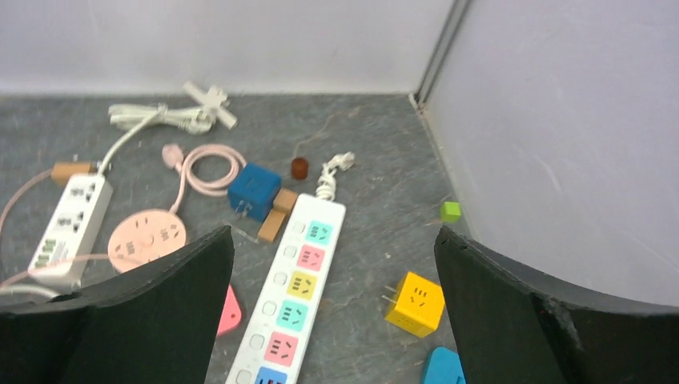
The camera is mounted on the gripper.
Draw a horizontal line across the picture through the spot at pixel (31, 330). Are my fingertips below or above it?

In the picture, the fingertips are above the spot at pixel (31, 330).

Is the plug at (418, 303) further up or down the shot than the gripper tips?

In the shot, the plug at (418, 303) appears further down.

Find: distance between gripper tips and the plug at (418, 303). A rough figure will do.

Distance is 34 cm.

